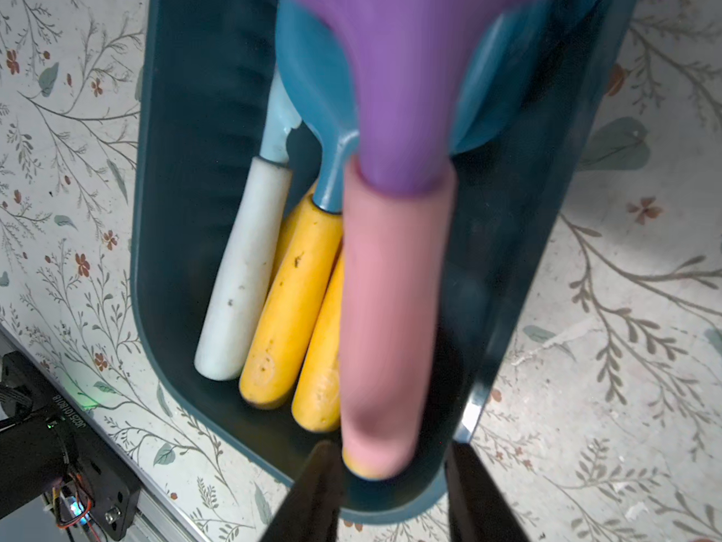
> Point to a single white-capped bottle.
The camera can't see the single white-capped bottle from here.
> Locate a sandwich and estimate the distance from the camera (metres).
This photo doesn't show any sandwich.
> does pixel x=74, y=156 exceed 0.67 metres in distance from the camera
no
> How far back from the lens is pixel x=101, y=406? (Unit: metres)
0.36 metres
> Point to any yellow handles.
x=293, y=293
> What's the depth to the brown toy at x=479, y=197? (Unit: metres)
I can't tell, because I don't see any brown toy.
